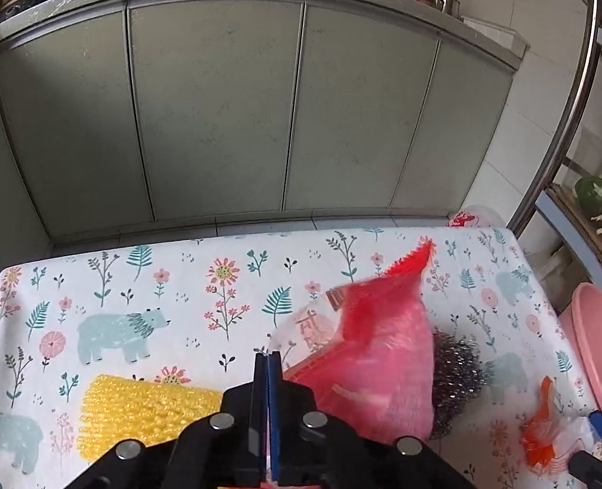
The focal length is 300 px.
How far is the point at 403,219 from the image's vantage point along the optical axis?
1.119 meters

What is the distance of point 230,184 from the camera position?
83.6 centimetres

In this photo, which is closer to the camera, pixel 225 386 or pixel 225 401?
pixel 225 401

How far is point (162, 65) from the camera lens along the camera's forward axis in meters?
0.551

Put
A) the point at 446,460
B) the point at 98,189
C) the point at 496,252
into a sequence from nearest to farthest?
the point at 446,460 < the point at 496,252 < the point at 98,189

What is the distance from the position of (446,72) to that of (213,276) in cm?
91.6

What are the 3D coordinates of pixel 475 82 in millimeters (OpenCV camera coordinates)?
(575, -543, 756)

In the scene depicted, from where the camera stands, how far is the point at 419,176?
996mm

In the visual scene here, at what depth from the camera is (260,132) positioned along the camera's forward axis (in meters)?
0.753

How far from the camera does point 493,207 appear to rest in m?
0.991

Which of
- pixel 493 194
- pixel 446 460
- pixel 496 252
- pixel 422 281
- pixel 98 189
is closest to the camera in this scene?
pixel 446 460

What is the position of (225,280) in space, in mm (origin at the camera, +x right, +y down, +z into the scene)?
(-50, 24, 196)

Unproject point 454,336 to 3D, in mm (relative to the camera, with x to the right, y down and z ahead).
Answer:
(117, 64, 198)

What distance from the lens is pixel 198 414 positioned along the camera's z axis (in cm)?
10.9

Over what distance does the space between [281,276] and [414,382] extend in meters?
0.120

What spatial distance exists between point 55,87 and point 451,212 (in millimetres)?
1418

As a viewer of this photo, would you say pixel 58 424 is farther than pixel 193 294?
No

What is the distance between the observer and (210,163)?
2.531 ft

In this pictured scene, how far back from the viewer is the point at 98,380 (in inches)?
4.43

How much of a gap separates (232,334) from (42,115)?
78.2cm

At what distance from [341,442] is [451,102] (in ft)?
3.330

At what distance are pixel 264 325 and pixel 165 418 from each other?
0.285ft

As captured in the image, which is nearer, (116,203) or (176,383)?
(176,383)
